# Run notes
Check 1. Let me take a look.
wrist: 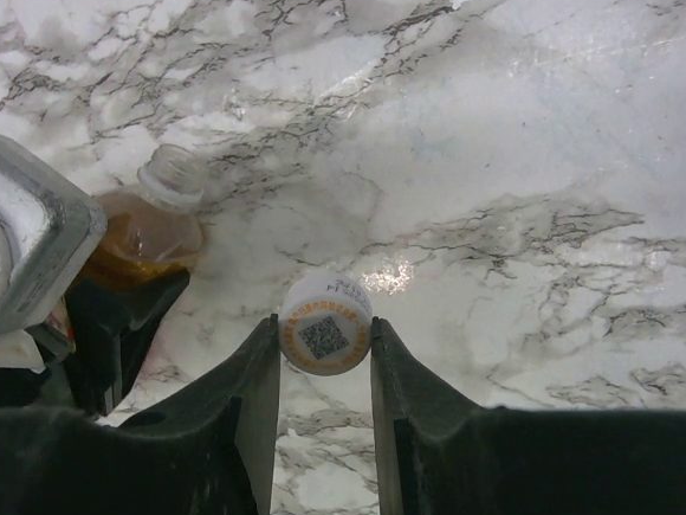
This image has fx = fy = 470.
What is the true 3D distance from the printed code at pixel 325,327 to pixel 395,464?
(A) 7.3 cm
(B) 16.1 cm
A
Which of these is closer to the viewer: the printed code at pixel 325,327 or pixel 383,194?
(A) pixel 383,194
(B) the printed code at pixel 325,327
B
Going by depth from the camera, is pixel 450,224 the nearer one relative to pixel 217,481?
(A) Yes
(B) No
B
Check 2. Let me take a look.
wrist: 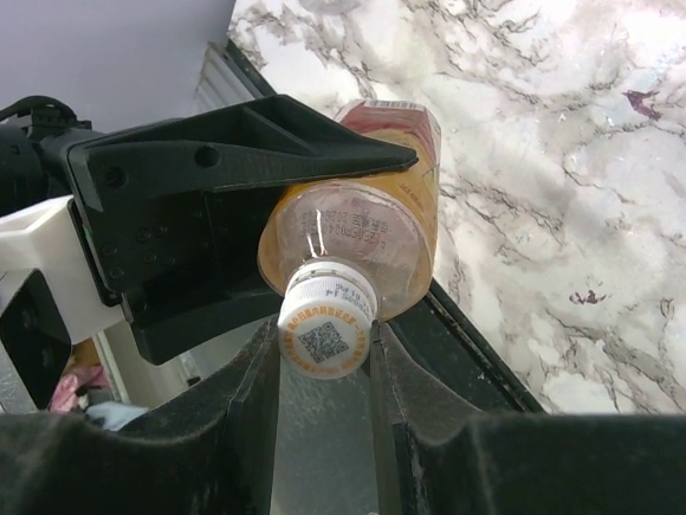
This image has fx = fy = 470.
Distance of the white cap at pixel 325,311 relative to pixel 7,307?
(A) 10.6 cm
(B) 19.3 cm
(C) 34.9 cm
A
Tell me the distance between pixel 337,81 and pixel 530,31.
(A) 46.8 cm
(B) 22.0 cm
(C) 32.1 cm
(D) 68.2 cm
B
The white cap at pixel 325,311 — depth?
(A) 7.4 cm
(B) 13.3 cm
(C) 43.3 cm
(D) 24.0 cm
B
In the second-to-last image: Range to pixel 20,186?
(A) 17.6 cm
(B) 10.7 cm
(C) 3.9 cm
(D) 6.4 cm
B
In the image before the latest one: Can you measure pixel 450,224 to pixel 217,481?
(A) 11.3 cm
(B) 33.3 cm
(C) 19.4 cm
C
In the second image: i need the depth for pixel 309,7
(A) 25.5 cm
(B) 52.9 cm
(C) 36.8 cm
B
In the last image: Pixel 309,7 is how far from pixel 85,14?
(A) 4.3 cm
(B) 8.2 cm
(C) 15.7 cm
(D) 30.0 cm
D
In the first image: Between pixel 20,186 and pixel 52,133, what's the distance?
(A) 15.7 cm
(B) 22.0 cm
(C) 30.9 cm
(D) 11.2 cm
B
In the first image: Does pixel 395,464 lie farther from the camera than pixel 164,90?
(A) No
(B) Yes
A
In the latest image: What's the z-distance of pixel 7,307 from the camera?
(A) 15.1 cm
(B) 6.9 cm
A
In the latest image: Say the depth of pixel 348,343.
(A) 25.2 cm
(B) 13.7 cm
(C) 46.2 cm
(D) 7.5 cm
B
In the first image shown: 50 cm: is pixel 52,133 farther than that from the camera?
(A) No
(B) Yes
A
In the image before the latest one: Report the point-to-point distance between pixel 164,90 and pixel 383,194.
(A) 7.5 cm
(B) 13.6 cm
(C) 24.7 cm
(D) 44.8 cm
B
